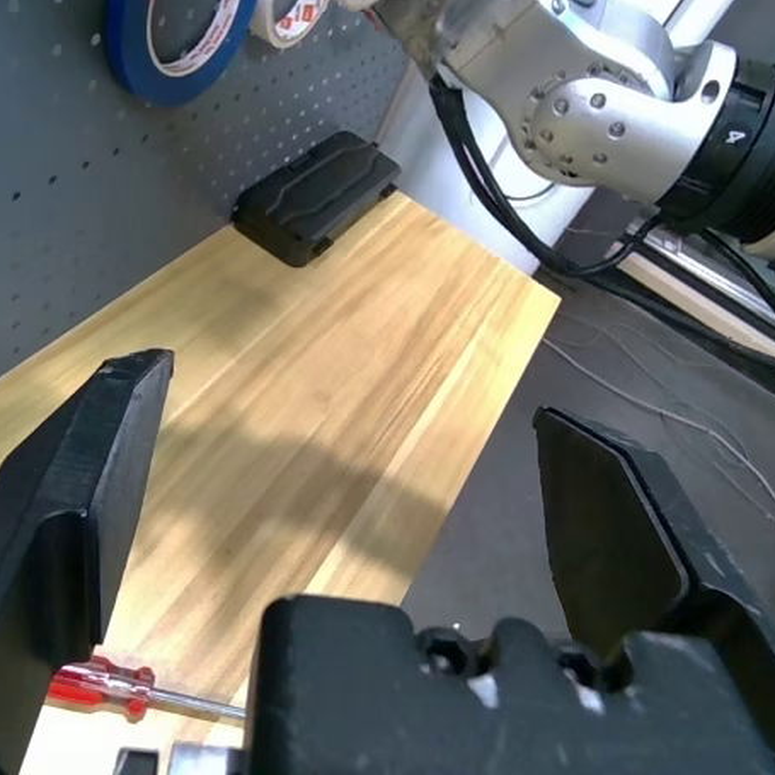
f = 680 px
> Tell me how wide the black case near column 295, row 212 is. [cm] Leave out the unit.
8
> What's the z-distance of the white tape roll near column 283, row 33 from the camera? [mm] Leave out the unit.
443
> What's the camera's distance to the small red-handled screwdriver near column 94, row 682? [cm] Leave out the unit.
34
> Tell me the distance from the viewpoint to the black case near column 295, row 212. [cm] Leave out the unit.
59
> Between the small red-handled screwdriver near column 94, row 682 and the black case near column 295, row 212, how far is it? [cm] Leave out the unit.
40
